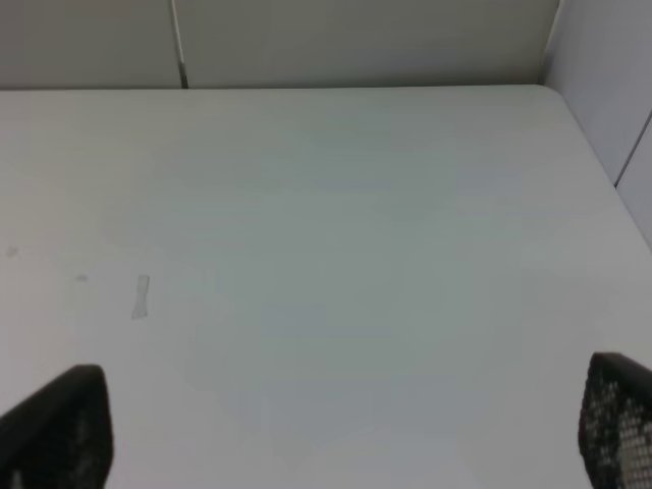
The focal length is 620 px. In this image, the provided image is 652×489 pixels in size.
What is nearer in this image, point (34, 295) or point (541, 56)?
point (34, 295)

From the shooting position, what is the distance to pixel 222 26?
2.215 ft

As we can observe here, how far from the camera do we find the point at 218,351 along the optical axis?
43.9 cm

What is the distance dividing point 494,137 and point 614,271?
19.2 centimetres

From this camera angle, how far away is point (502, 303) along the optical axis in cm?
48.2

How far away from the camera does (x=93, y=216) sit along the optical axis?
1.730ft

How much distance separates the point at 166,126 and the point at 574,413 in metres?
0.454

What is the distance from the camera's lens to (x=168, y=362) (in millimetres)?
432

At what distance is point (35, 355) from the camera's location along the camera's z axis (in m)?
0.431

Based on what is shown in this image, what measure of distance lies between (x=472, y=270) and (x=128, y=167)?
1.057 ft

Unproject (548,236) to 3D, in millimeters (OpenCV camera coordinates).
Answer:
(189, -8, 536)

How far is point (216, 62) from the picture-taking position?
0.704 metres

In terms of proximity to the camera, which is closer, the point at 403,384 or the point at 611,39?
the point at 403,384

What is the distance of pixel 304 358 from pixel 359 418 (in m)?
0.059

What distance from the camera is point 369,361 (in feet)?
1.443

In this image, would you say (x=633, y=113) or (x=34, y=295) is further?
(x=633, y=113)

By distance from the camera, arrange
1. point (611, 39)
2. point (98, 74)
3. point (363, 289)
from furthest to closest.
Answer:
1. point (98, 74)
2. point (611, 39)
3. point (363, 289)

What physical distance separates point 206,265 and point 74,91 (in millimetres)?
300

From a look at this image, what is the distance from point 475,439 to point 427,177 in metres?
0.263

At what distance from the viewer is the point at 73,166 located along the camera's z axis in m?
0.575

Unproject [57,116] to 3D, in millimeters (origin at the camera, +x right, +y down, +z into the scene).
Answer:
(-274, -131, 635)

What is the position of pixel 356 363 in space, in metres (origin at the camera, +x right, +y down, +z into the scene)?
(0.020, 0.083, 0.438)

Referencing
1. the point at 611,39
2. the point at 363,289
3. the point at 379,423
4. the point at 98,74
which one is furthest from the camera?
the point at 98,74
